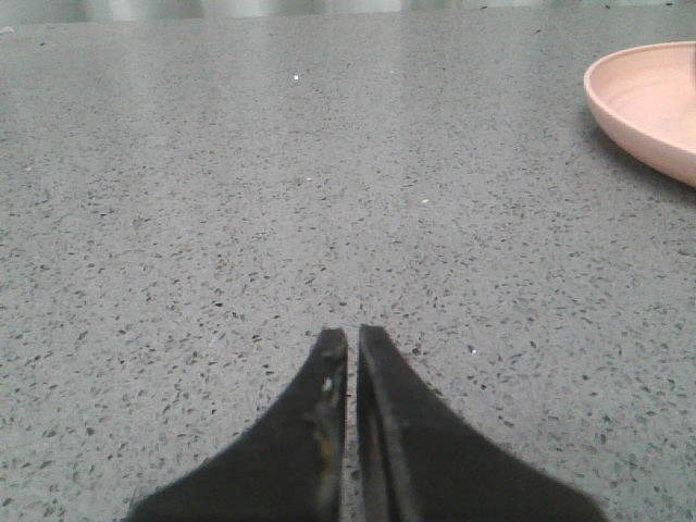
required lateral move for the plate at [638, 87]:
right
approach-axis distance from fingertips to the plate (centimeters):
25.9
